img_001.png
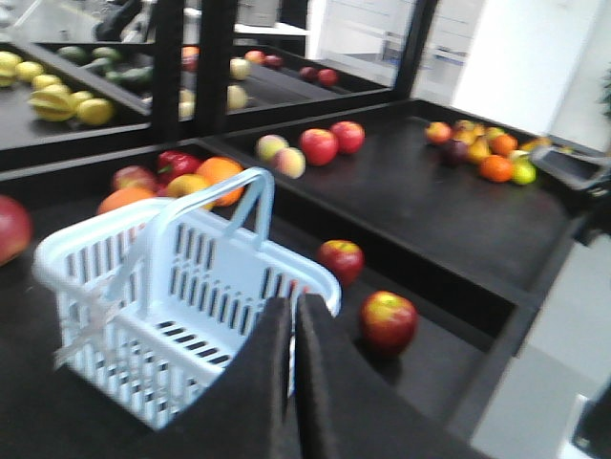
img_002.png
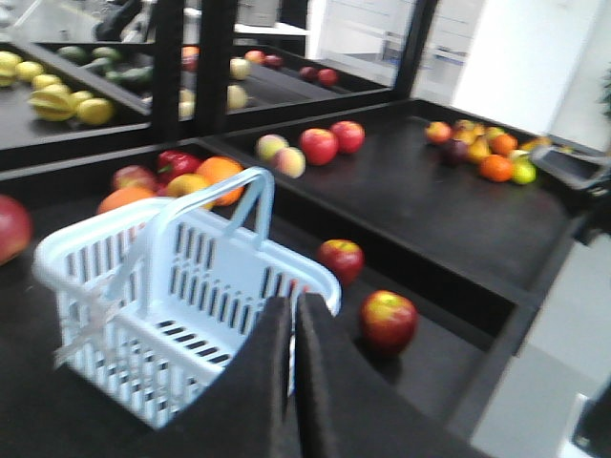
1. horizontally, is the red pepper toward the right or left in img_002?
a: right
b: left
b
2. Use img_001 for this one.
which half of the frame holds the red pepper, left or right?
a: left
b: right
a
